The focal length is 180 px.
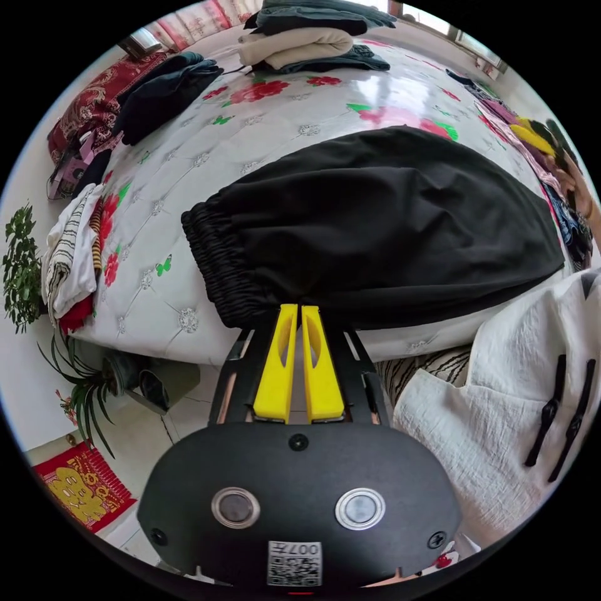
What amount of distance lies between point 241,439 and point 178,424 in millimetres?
1949

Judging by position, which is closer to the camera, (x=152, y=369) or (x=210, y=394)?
(x=152, y=369)

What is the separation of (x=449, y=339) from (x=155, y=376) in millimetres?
1317

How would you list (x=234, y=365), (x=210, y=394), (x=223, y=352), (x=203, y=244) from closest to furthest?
(x=234, y=365) < (x=203, y=244) < (x=223, y=352) < (x=210, y=394)

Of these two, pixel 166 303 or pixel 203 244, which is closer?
pixel 203 244

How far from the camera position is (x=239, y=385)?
6.9cm

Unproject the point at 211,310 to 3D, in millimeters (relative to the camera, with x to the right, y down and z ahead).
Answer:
(-119, 6, 213)

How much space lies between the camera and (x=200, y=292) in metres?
0.215

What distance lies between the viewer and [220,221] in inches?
6.36

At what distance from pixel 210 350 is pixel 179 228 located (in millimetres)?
198

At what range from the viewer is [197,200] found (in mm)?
224

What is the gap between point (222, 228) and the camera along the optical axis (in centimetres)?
16.2

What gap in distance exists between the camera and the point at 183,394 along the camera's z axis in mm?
939

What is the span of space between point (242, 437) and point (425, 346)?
23.4cm

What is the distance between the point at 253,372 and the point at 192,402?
1574 mm

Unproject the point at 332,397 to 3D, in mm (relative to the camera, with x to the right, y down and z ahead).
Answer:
(12, 38, 66)

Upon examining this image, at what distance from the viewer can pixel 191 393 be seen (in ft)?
3.745

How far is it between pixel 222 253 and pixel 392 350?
0.223 m

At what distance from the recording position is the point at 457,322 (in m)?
0.179

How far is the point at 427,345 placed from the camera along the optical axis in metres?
0.193

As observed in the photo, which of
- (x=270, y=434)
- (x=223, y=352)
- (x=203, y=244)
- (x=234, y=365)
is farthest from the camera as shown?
(x=223, y=352)

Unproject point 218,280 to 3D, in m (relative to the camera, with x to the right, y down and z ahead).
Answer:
(-0.083, -0.024, 0.163)

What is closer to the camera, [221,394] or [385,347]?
[221,394]
